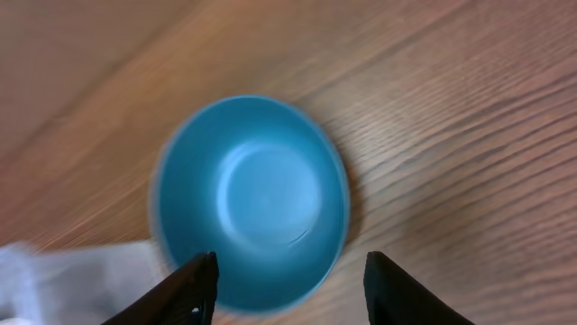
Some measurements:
- Tell me whether point <360, 41> is closer to the camera than point <119, 298>.
- Yes.
- What distance separates point <34, 133> from the camera?
- Roughly 41.1 centimeters.
- What is the distance between the camera and point <104, 189>?
- Roughly 36.0 centimeters.
